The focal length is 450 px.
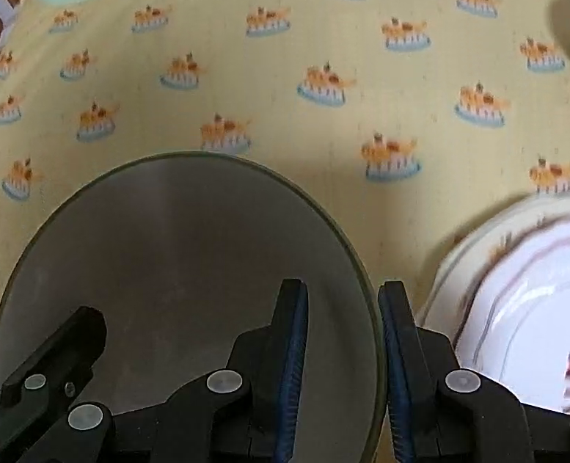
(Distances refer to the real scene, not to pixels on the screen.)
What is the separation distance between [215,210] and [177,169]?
1.8cm

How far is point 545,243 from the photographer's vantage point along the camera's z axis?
0.202m

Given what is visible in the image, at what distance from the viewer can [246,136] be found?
30.9 centimetres

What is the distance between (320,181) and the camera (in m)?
0.289

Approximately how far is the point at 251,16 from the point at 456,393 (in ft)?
1.169

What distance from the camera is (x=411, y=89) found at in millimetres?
305

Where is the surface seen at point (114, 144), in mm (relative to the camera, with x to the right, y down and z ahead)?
(-132, -63, 325)

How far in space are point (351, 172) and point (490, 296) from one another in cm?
12.7

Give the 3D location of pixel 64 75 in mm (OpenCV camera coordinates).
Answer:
(-207, -136, 363)

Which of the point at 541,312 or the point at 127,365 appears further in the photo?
the point at 541,312

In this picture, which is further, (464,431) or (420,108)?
(420,108)

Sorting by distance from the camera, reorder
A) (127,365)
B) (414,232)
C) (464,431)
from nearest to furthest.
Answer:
(464,431) → (127,365) → (414,232)

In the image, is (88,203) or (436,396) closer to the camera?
(436,396)

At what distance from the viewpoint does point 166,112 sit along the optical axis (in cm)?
32.8

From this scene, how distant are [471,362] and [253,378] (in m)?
0.139

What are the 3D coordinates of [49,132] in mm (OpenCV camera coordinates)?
(-202, -77, 340)

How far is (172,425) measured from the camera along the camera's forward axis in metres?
0.071

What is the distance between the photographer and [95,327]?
0.483 ft

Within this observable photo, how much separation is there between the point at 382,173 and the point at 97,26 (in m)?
0.311

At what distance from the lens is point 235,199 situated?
14.4cm

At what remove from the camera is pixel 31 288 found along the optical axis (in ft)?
0.454

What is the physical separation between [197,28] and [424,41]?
0.192m

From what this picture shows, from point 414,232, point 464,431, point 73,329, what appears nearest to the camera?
point 464,431
